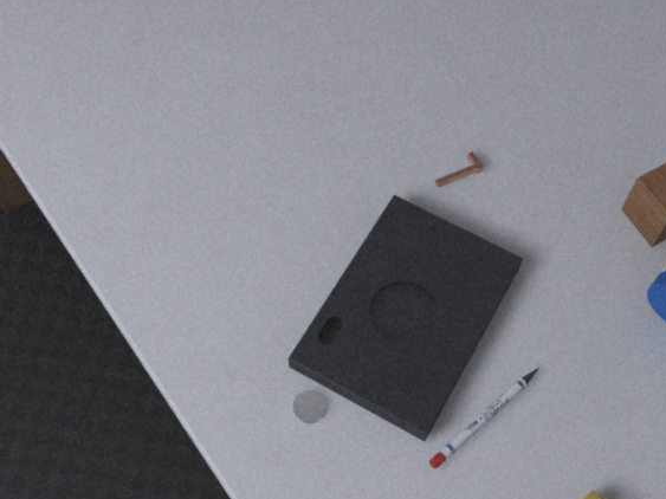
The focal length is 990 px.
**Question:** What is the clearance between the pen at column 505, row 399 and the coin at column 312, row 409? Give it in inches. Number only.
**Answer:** 3

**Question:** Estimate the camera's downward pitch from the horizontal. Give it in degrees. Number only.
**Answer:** 62

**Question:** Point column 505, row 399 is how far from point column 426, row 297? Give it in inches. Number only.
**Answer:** 4

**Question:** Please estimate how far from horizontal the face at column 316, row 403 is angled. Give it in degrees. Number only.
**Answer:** 0

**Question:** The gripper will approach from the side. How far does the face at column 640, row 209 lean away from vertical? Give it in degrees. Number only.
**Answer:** 0

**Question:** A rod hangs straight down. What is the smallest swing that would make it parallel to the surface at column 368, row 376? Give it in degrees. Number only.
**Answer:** 90

